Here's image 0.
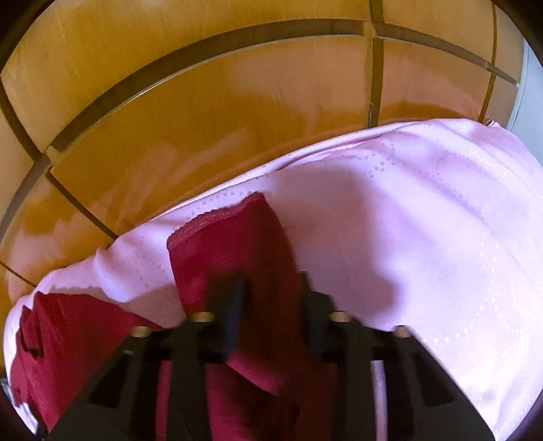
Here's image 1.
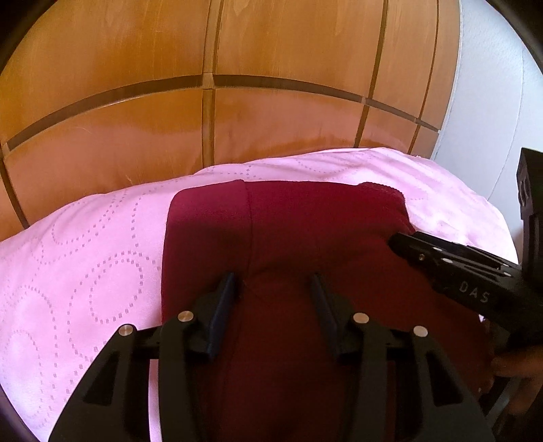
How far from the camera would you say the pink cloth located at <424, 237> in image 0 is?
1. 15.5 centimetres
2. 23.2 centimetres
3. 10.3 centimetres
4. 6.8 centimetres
1. 15.5 centimetres
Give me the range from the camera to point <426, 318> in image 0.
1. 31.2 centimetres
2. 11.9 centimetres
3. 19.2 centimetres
2. 11.9 centimetres
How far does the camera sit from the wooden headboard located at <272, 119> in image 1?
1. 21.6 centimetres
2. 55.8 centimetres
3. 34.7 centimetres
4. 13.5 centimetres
3. 34.7 centimetres
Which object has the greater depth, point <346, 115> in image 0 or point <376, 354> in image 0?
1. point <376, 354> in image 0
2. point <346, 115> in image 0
2. point <346, 115> in image 0
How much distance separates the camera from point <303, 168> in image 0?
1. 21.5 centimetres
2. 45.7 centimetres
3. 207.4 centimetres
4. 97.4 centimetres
1. 21.5 centimetres
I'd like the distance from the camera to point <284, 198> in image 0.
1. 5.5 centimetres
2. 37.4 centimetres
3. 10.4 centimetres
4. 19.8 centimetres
4. 19.8 centimetres
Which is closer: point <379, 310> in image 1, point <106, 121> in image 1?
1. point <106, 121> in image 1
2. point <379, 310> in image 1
2. point <379, 310> in image 1
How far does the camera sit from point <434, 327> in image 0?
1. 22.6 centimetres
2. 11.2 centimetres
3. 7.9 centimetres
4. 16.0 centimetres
2. 11.2 centimetres
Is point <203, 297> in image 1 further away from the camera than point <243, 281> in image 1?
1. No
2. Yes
1. No
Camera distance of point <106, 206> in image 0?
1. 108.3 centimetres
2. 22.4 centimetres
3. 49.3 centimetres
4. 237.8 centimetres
2. 22.4 centimetres
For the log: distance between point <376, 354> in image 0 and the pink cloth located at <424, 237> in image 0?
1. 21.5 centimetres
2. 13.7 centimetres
2. 13.7 centimetres
